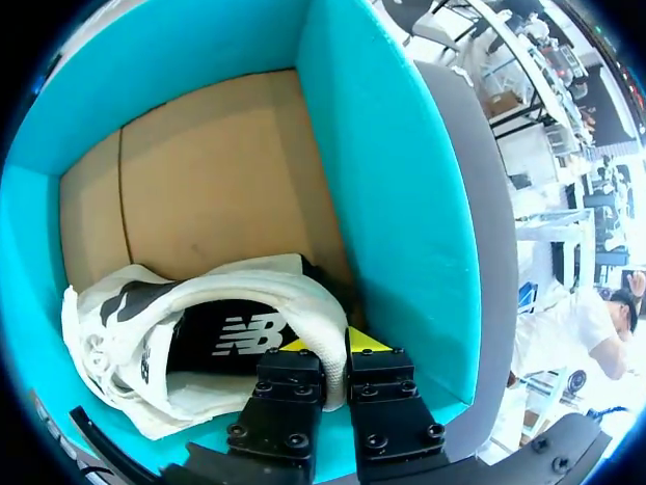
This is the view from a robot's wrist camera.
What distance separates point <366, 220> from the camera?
14.4 centimeters
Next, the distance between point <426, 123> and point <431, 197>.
3.0 centimeters
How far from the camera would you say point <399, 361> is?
7.2 centimeters
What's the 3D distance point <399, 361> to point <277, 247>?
13.9 centimeters
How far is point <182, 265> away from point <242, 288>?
11.8 centimeters
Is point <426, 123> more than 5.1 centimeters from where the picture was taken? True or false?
true
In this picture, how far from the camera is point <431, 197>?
7.8 centimeters
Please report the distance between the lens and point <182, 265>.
16.6 centimeters
